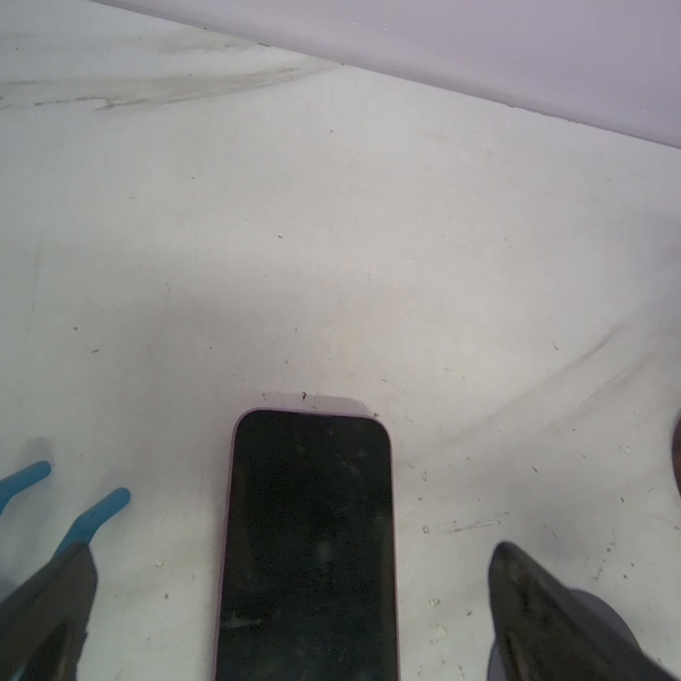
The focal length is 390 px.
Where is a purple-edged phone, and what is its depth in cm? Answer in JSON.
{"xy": [307, 591], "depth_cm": 15.4}
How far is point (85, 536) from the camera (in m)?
0.134
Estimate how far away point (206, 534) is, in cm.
16.1
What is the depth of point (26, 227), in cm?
18.8
